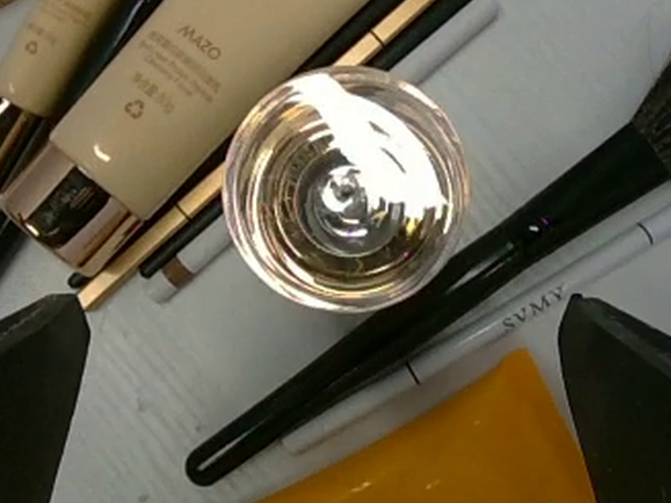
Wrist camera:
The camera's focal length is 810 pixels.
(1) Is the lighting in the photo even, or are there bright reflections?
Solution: There are bright reflections, especially a strong white glare on the round clear object.
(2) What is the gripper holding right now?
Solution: Nothing, its jaws are open
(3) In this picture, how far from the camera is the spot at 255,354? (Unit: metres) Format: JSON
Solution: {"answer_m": 0.228}
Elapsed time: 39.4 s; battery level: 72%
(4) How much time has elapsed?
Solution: The elapsed time is 39.4 seconds.
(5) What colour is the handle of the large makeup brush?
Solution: Black
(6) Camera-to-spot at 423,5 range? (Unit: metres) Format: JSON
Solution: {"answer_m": 0.226}
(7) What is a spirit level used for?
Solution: It is used to check whether a surface is perfectly horizontal or vertical.
